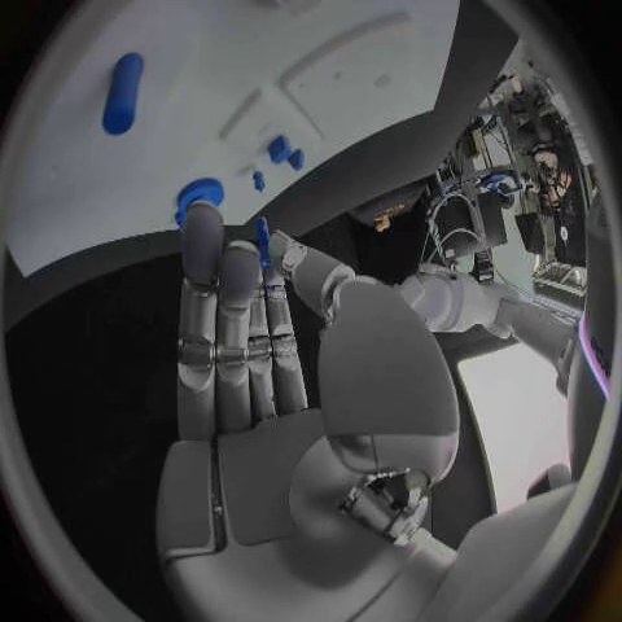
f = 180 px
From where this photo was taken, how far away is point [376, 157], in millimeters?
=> 275
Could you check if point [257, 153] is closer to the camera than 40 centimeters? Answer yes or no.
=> Yes.
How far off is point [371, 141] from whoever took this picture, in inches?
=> 8.7
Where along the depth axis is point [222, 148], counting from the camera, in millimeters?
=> 137
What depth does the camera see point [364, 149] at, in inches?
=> 9.5
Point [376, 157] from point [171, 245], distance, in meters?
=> 0.421
